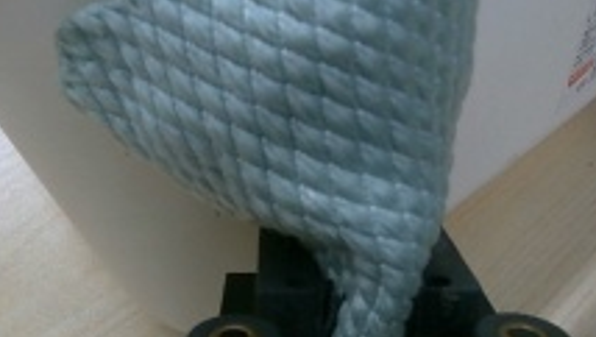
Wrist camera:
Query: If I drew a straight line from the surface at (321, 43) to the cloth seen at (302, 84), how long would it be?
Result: 0.5 cm
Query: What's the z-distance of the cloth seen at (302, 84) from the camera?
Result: 7.0 cm
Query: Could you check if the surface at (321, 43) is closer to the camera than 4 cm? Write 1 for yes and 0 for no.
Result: 0
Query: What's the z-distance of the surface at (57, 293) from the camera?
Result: 17.1 cm
